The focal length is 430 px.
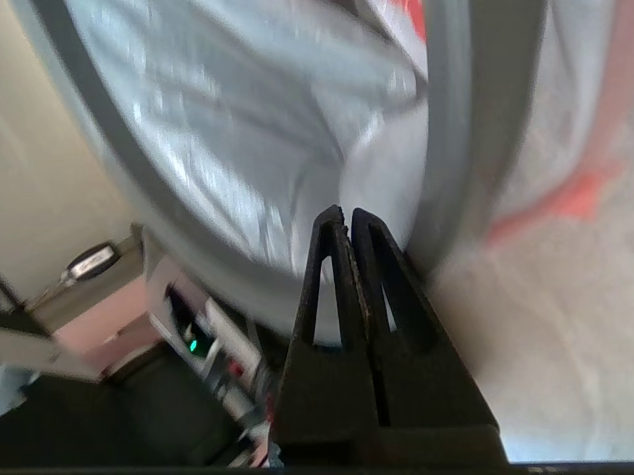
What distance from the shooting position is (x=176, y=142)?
9.44 inches

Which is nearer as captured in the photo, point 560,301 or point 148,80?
point 148,80

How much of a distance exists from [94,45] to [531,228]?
374 mm

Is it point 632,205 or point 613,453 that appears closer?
point 632,205

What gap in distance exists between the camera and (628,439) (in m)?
0.455

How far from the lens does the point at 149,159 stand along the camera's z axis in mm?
247

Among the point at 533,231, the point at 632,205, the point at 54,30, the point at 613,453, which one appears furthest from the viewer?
the point at 613,453

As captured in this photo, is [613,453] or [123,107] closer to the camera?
[123,107]

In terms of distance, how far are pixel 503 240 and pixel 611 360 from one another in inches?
6.18

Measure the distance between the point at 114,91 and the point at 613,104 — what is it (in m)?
0.323

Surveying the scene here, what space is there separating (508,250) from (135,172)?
35.6cm

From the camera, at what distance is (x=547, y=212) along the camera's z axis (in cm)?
37.3

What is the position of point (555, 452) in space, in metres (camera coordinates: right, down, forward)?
(0.316, 0.286, 0.556)

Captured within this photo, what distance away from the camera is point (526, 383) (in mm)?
524

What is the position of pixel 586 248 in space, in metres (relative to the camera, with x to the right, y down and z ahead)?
(0.235, 0.009, 0.367)

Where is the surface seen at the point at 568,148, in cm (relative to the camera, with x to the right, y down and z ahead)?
(19.3, -6.8, 32.4)

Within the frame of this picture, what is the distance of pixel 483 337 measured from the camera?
1.762 feet

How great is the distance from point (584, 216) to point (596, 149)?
0.063 metres

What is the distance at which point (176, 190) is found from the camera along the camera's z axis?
0.244 meters

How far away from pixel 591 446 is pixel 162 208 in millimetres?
559

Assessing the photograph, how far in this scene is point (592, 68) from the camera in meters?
0.281

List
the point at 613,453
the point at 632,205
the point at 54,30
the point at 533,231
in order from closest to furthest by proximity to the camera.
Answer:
the point at 54,30 < the point at 632,205 < the point at 533,231 < the point at 613,453

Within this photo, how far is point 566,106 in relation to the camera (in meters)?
0.306
